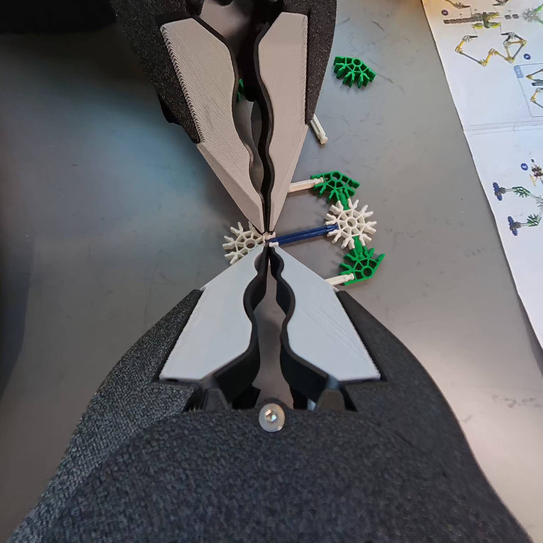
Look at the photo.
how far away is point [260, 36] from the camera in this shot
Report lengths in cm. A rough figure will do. ~10cm
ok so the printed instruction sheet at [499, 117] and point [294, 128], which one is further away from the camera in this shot the printed instruction sheet at [499, 117]
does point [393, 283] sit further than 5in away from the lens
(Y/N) Y
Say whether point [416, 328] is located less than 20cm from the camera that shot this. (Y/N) Y
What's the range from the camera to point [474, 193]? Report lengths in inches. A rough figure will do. ~7in
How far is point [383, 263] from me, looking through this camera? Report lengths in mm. ~170mm
